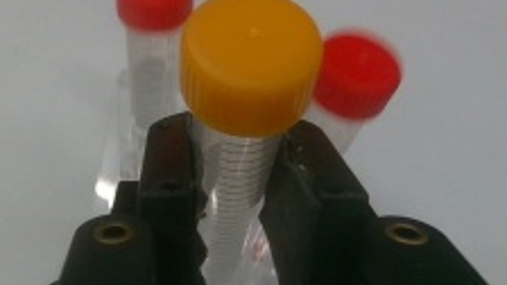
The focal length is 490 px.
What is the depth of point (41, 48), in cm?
28.2
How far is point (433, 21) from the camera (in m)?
0.322
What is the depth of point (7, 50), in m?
0.279
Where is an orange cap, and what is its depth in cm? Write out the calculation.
Position in the image: (252, 46)
Edges: (182, 64), (320, 64)
Apparent size = 320 - 182 = 138 px
Real size ≈ 1.6 cm
Distance = focal length · real size / apparent size = 490 · 1.6 / 138 = 5.7 cm
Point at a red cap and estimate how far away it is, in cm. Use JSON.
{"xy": [358, 80], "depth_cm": 11.2}
